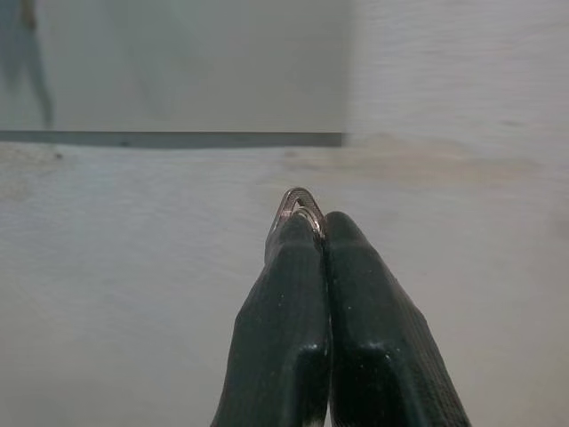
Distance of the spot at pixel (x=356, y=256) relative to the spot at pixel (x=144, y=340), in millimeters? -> I'd say 313 millimeters.
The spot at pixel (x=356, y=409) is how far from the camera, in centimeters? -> Roughly 6.0 centimeters from the viewpoint.
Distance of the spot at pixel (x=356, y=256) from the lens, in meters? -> Somewhere near 0.073 meters.
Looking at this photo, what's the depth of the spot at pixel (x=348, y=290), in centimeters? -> The depth is 6.6 centimeters.
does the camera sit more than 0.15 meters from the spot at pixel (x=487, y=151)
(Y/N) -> Y
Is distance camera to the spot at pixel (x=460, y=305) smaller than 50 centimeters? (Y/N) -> Y
